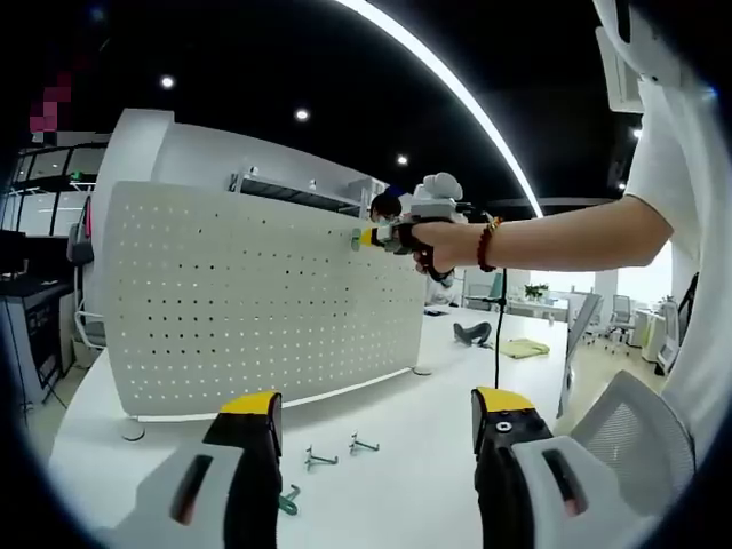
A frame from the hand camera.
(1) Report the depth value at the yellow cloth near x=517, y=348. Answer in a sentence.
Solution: Its depth is about 81.5 centimetres.
